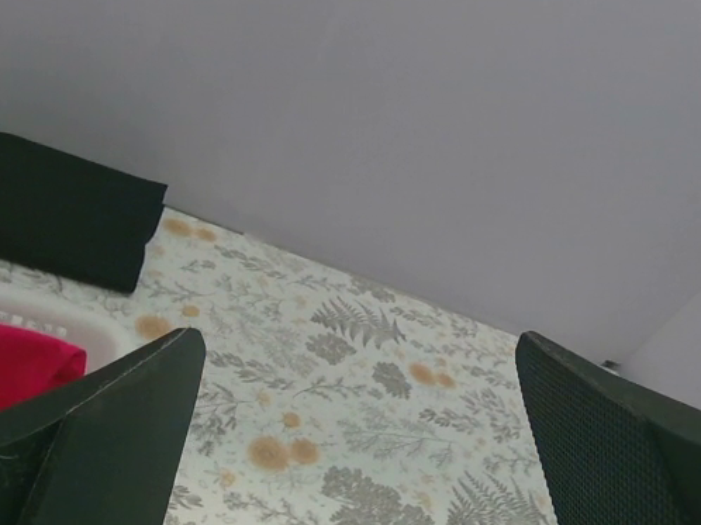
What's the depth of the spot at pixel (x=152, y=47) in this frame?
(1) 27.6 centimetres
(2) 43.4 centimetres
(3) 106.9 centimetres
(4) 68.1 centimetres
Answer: (4) 68.1 centimetres
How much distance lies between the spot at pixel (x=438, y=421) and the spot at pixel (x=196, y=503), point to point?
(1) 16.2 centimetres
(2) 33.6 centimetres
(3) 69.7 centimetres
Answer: (2) 33.6 centimetres
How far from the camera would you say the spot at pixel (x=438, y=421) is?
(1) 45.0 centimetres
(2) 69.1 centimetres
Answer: (2) 69.1 centimetres
